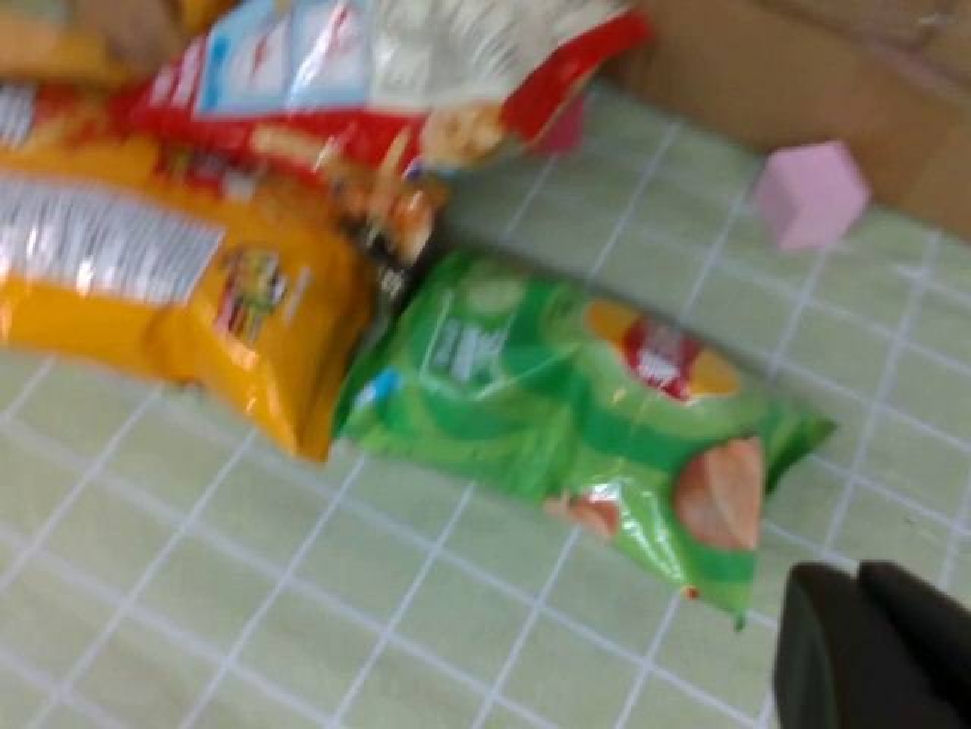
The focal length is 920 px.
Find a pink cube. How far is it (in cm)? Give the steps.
Location: (810, 190)
Edges: (789, 148), (835, 241)
Size in pixels = √((835 − 789)² + (241 − 148)²) = 104 px
Real size ≈ 5.4 cm
Depth = focal length × real size ÷ size in pixels = 920 × 5.4 ÷ 104 = 47.8 cm
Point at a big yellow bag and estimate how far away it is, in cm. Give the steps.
Location: (153, 265)
Edges: (125, 371), (204, 161)
Size in pixels = √((204 − 125)² + (371 − 161)²) = 224 px
Real size ≈ 9.7 cm
Depth = focal length × real size ÷ size in pixels = 920 × 9.7 ÷ 224 = 39.8 cm
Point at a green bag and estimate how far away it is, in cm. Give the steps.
Location: (521, 383)
Edges: (389, 329), (762, 499)
Size in pixels = √((762 − 389)² + (499 − 329)²) = 410 px
Real size ≈ 15.3 cm
Depth = focal length × real size ÷ size in pixels = 920 × 15.3 ÷ 410 = 34.3 cm
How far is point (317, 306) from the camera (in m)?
0.389
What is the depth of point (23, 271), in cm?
36.1
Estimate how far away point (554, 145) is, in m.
0.484
